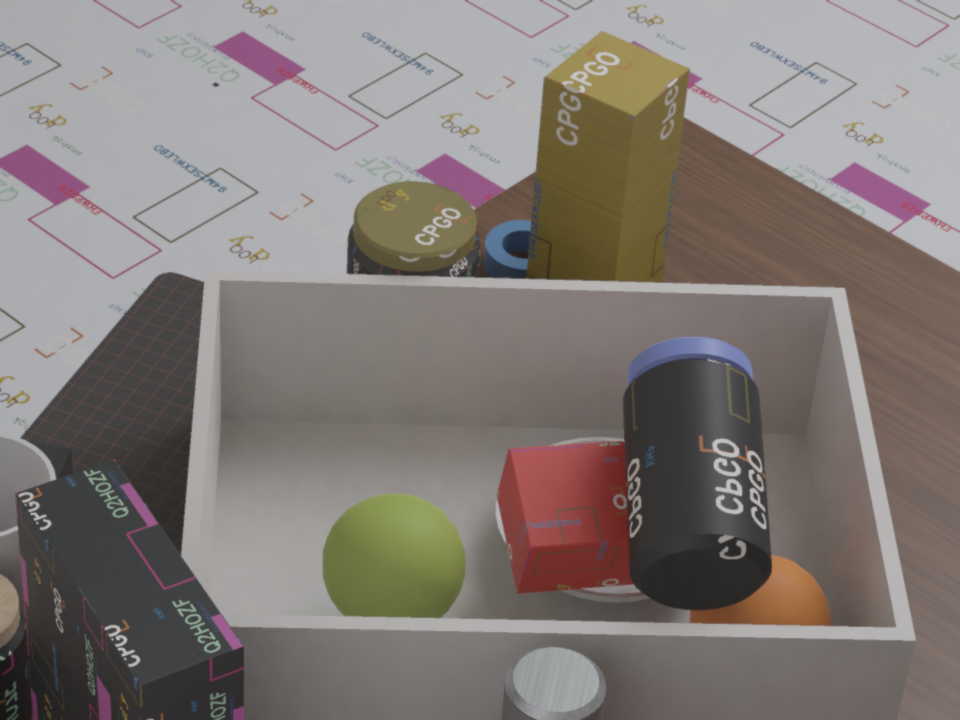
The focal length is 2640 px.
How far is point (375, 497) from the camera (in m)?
1.524
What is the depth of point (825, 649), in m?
1.436
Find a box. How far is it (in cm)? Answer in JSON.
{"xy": [606, 164], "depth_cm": 168.8}
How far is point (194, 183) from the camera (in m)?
2.921
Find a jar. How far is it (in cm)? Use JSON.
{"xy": [695, 475], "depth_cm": 145.2}
